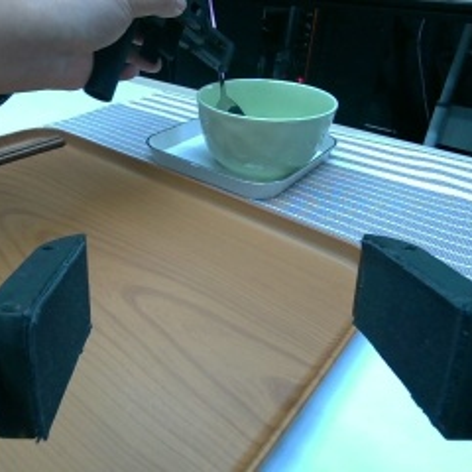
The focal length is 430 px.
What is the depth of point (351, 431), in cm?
17.9
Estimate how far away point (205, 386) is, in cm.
19.3
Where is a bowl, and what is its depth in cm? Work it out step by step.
Pixel: (264, 142)
Endpoints: (203, 129), (327, 129)
Size in the image = 327 − 203 = 124 px
Real size ≈ 9.9 cm
Distance from the camera = focal length × real size ÷ size in the image = 430 × 9.9 ÷ 124 = 34.3 cm
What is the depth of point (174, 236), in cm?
29.5
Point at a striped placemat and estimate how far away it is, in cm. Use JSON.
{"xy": [388, 189], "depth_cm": 36.6}
